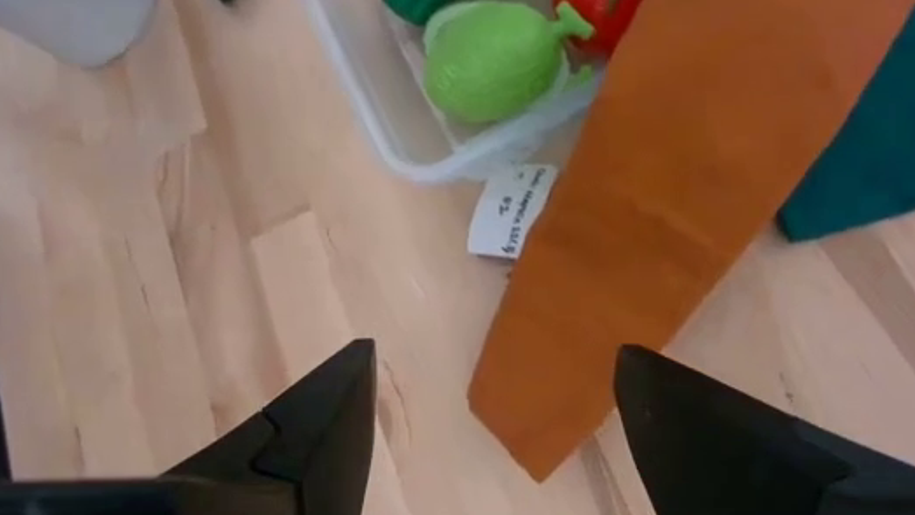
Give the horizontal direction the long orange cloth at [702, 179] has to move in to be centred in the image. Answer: Left
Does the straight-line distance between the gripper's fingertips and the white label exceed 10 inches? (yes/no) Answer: No
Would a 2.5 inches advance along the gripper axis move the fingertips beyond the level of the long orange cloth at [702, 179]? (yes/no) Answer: No
